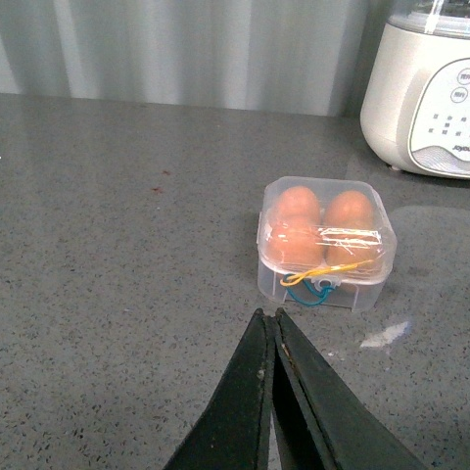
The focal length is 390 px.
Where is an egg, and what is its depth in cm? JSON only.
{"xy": [293, 242], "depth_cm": 28.4}
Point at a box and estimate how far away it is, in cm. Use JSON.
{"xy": [325, 235], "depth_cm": 28.7}
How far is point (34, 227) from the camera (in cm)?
37.4
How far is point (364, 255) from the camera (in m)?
0.279
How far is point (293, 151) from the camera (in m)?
0.575
